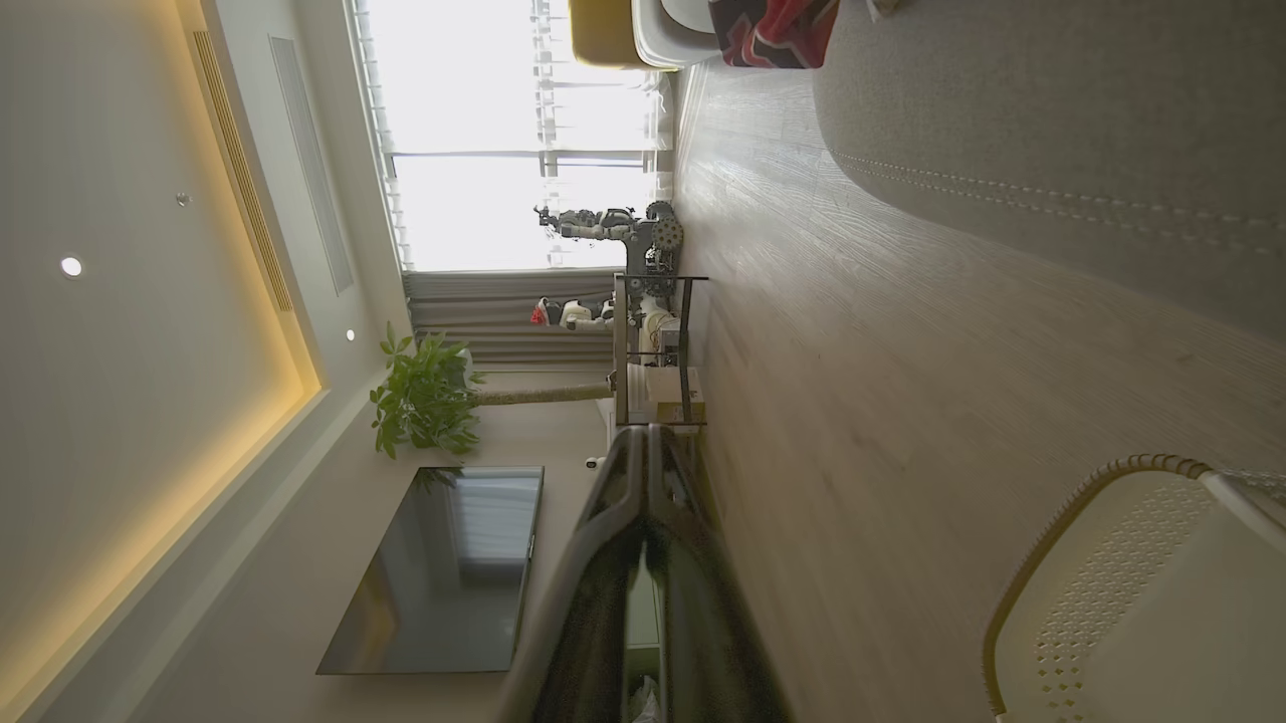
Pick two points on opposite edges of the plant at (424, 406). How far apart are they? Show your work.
Physical span ≈ 91.4 cm
Opposite edges: (422, 449), (428, 333)
Apparent span = √((428 − 422)² + (449 − 333)²) = 116 px
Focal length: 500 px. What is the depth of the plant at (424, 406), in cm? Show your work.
Distance from the camera = focal length × physical span / apparent span = 500 × 91.4 / 116 = 394.0 cm
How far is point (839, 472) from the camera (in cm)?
110.1
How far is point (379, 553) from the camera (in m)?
2.703
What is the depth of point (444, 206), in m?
4.098
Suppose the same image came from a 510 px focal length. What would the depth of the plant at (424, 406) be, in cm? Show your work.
Distance from the camera = focal length × physical span / apparent span = 510 × 91.4 / 116 = 401.8 cm
